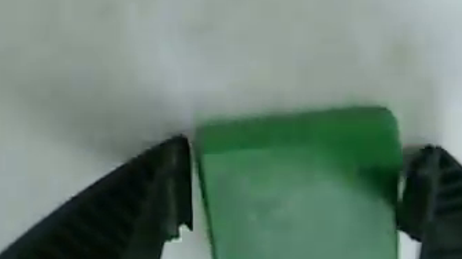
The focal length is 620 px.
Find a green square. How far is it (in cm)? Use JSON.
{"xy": [301, 186], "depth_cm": 11.6}
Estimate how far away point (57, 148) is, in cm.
12.0
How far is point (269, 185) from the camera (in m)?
0.116
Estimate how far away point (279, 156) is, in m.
0.114
